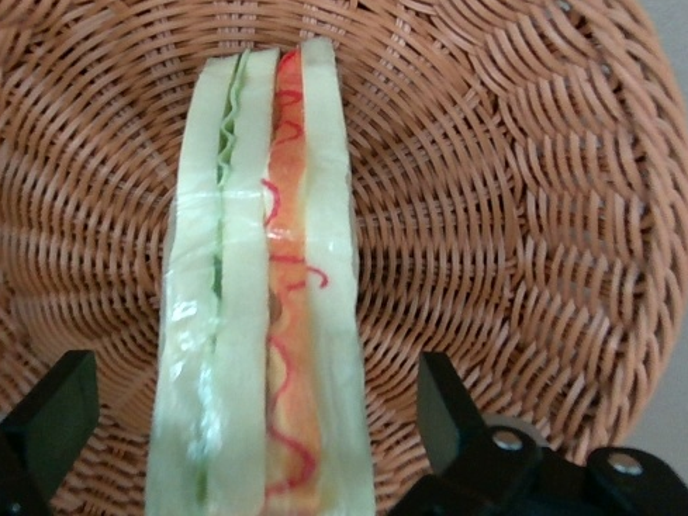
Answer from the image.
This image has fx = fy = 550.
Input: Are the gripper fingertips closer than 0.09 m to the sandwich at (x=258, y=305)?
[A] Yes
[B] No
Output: A
